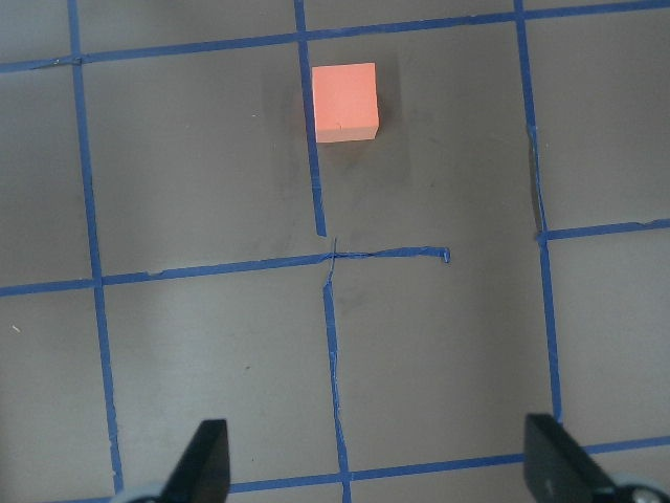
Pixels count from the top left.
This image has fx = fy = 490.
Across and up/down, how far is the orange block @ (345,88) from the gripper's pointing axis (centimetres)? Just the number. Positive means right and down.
[-0.6, -18.2]

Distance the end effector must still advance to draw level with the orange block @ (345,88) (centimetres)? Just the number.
32.5

